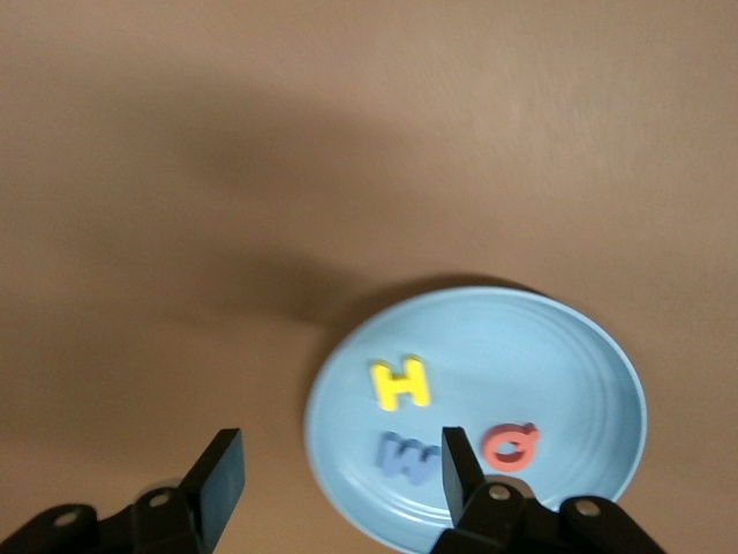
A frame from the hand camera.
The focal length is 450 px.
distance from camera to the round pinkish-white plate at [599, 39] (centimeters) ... Not in frame
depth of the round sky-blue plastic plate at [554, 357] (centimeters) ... 26
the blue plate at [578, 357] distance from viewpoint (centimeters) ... 26
